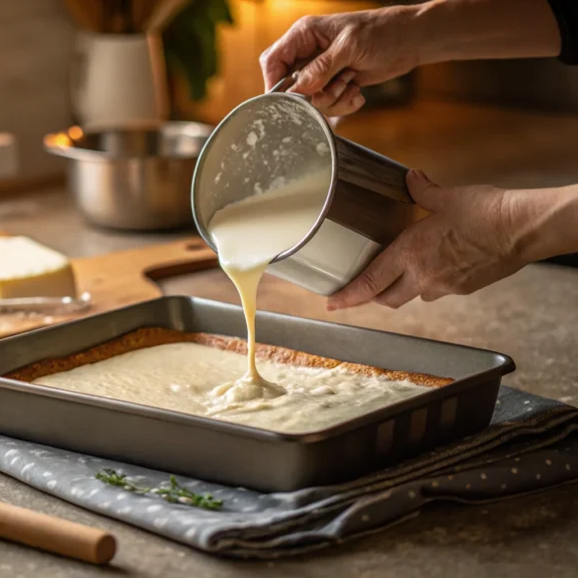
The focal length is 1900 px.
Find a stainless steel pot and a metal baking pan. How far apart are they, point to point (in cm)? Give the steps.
Stainless steel pot: at (293, 157), depth: about 113.7 cm
Metal baking pan: at (221, 437), depth: about 104.6 cm
Gap in the image plane: about 16.7 cm
Depth gap = 113.7 - 104.6 = 9.1 cm
Distance = sqrt(gap in the image plane^2 + depth gap^2) = sqrt(16.7^2 + 9.1^2) = 19.0 cm
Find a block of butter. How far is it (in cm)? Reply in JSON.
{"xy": [0, 270], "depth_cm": 142.4}
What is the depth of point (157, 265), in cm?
155.0
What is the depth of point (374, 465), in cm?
106.4
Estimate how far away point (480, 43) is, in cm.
122.5
